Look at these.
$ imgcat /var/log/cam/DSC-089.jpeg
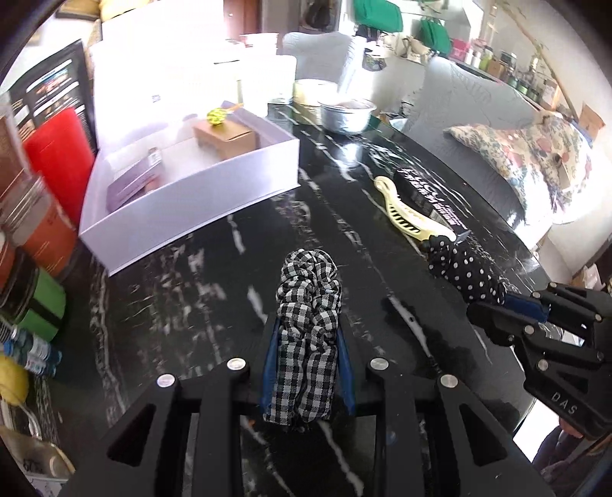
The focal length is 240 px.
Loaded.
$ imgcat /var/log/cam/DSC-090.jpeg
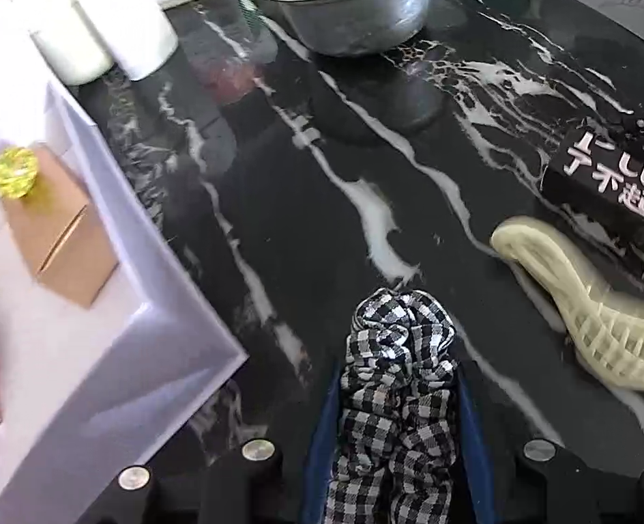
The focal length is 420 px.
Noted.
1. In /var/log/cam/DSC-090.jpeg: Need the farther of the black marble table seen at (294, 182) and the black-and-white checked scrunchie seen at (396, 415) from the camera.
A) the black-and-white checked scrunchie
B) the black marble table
B)
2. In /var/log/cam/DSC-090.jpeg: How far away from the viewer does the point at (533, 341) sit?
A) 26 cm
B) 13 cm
B)
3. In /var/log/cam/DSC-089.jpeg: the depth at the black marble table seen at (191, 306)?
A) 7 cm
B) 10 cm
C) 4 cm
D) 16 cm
D)
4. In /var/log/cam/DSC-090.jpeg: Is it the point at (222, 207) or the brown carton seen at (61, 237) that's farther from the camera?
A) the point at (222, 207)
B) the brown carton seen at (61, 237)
A)
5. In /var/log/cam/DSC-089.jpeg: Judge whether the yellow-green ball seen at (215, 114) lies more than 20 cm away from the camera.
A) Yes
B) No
A)
